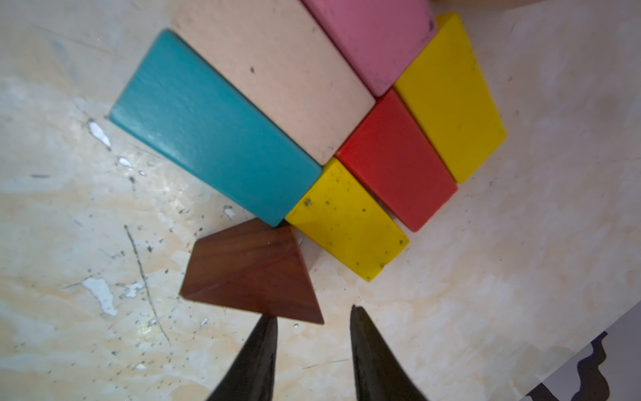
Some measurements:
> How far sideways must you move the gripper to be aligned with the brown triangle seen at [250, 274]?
left: 0.9 in
